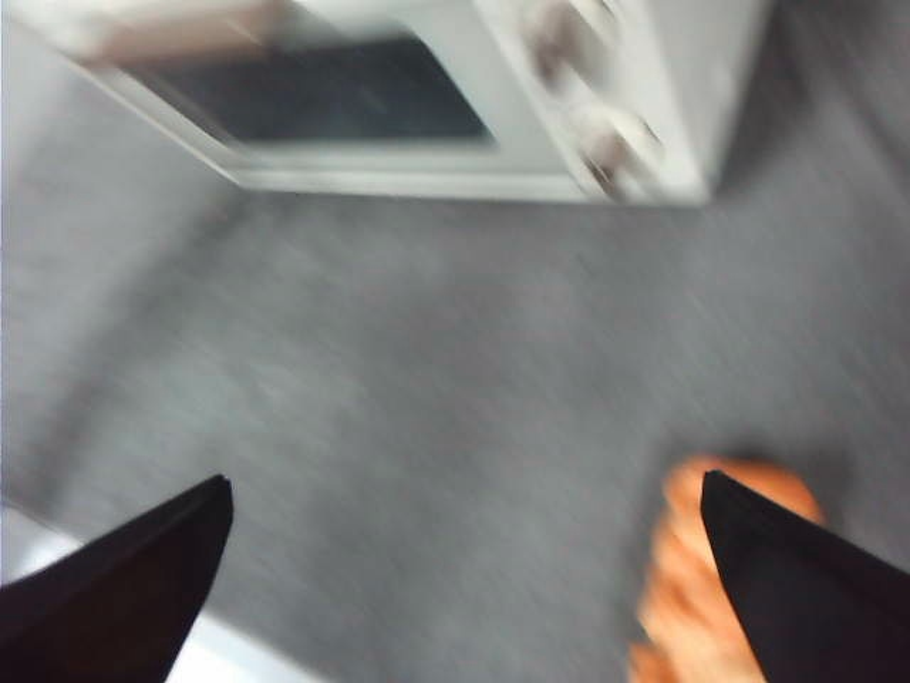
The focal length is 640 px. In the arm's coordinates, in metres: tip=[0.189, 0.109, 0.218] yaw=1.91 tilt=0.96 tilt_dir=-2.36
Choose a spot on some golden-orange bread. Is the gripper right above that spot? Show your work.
Golden-orange bread: at (651, 660)
Spot straight below the gripper: (685, 583)
Offset right in the picture ~ -0.020 m
Offset up in the picture ~ -0.028 m
Picture right, in the arm's axes = (cos(yaw), sin(yaw)) = (cos(1.91), sin(1.91)) = (-0.333, 0.943)
Picture up, in the arm's axes = (-sin(yaw), cos(yaw)) = (-0.943, -0.333)
Move = offset right * picture right + offset up * picture up = -0.020 * (-0.333, 0.943) + (-0.028) * (-0.943, -0.333) = (0.033, -0.010) m
Goal = tip + move = (0.189, 0.109) + (0.033, -0.010) = (0.222, 0.099) m
Length of the move = sqrt(0.033**2 + (-0.010)**2) = 0.034 m
Lined up (within 0.02 m)? 0.034 >= 0.02, so no
